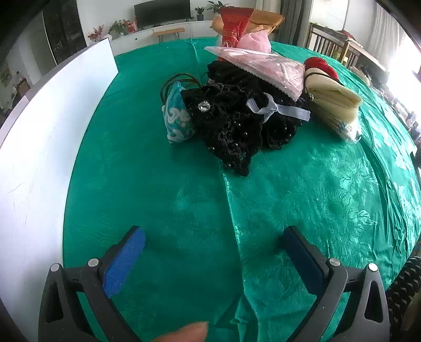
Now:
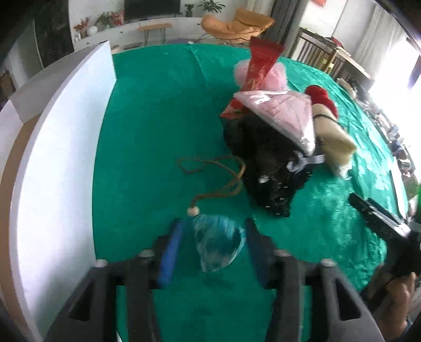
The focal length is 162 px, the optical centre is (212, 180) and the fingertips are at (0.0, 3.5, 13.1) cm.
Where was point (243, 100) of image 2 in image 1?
[215, 51]
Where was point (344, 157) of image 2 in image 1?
[347, 112]
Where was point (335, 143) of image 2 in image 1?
[330, 94]
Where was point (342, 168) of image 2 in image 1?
[348, 127]
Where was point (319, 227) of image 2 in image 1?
[323, 196]
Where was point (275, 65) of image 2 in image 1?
[257, 32]
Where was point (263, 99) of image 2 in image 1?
[239, 53]
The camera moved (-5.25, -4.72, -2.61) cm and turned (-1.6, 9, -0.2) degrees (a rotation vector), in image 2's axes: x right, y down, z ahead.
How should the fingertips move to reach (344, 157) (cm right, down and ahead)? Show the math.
Same point in image 1: (347, 112)
Lens distortion: too large to triangulate
Depth by eye ≈ 16.5 cm
Right of the camera ≈ 18.0 cm
Down from the camera ≈ -3.2 cm
Offset = (right, down, depth) − fingertips = (18.0, -3.2, 16.5) − (0.0, 3.5, 13.1) = (18.0, -6.7, 3.4) cm
Would the fingertips close on that exact spot? no
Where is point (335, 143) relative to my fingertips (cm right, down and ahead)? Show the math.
Same point in image 1: (330, 94)
Lens distortion: too large to triangulate
Depth by eye ≈ 16.2 cm
Right of the camera ≈ 15.9 cm
Down from the camera ≈ -4.9 cm
Offset = (right, down, depth) − fingertips = (15.9, -4.9, 16.2) − (0.0, 3.5, 13.1) = (15.9, -8.4, 3.1) cm
Would the fingertips close on that exact spot? no
